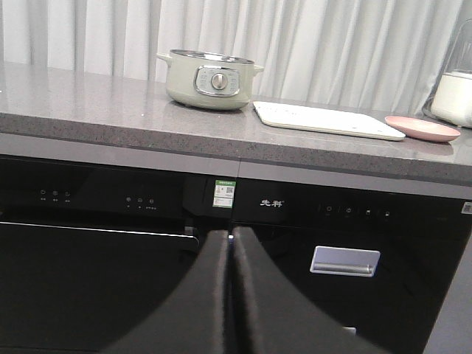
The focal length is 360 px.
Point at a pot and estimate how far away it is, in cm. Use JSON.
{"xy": [205, 80], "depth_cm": 91.8}
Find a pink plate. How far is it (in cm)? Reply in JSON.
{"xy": [415, 128], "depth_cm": 105.9}
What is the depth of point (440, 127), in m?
1.092
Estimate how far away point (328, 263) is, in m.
0.895
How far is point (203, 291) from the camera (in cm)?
8.0
